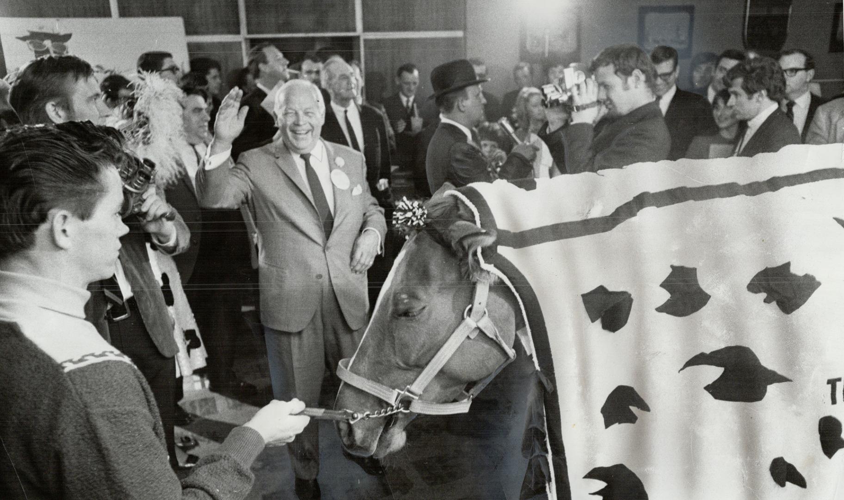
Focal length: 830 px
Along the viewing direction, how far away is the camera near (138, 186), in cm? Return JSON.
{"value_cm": 215.3}
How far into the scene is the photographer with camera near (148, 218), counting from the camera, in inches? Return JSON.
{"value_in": 87.2}
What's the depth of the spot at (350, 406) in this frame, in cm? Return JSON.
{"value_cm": 224.1}
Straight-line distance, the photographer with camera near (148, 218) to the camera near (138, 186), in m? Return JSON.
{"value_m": 0.102}
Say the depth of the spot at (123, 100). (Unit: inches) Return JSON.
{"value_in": 87.1}
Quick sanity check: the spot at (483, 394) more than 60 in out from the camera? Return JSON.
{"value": true}
